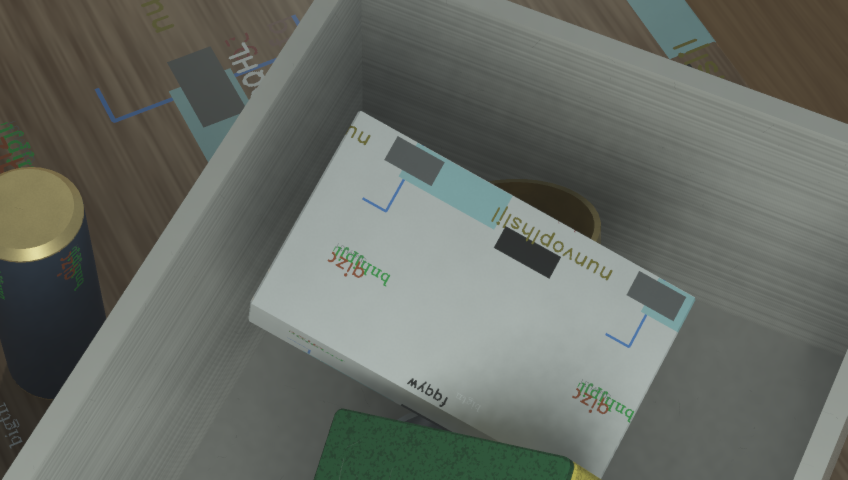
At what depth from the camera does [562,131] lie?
3.478 ft

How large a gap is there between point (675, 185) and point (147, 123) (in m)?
0.307

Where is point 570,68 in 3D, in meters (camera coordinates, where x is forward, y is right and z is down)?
(1.019, 0.069, -0.081)

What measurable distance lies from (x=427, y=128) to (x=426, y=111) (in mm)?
14

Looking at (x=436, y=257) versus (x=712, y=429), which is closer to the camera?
(x=436, y=257)

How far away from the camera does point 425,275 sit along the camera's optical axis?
0.910 meters

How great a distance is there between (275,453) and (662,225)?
22.5 centimetres

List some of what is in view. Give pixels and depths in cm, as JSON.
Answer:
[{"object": "box", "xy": [467, 302], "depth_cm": 91.0}]

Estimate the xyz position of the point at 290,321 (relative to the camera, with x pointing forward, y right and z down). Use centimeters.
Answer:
(90.2, -5.6, 3.4)

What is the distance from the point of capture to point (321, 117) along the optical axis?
1059 millimetres

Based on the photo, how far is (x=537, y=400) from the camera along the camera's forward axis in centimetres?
90.7

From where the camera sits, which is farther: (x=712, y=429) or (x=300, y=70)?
(x=712, y=429)

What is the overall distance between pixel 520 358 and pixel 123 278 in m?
0.297

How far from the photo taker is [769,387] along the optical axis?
109.4cm

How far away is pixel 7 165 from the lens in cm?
116.8

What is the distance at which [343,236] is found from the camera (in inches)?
35.81

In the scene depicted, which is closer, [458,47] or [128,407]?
[128,407]

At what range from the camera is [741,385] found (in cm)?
109.5
